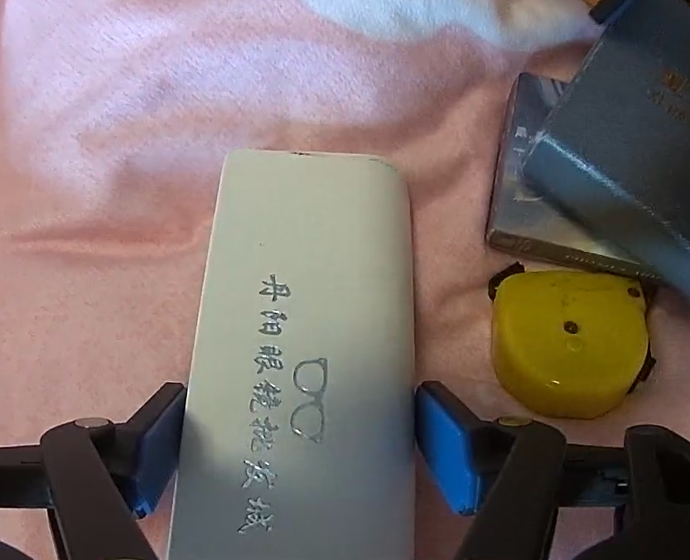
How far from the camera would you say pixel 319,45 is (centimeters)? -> approx. 18.5 centimeters
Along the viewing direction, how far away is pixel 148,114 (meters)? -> approx. 0.186 meters
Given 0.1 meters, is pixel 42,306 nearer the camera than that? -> no
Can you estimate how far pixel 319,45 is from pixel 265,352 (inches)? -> approx. 3.9 inches
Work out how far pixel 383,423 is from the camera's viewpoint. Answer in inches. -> approx. 5.5 inches
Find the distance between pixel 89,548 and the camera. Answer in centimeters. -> approx. 6.5 centimeters
